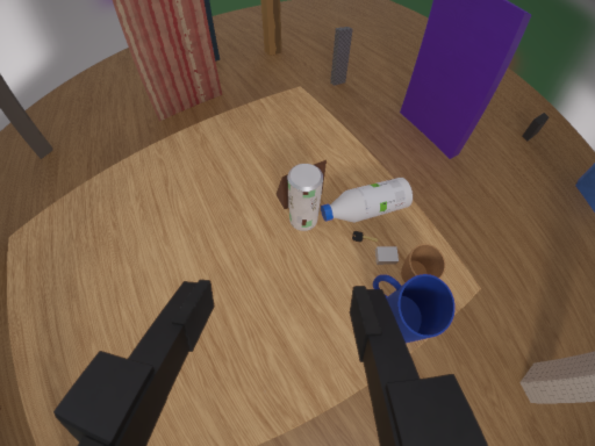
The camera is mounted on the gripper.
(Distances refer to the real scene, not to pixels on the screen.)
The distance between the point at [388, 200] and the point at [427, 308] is 8.0 inches.
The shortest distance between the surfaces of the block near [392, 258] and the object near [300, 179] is 4.7 inches.
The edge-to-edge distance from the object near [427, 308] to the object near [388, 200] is 4.7 inches.
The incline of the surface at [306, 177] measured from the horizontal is 0°.
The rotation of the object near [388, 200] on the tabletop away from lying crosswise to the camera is 17°.
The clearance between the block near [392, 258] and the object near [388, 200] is 2.2 inches.
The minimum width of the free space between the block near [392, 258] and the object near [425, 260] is 0.4 inches.
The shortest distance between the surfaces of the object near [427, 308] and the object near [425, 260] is 0.5 inches.
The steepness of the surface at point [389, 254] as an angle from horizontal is 2°.
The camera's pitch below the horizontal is 61°.
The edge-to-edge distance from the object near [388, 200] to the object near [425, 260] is 3.5 inches.
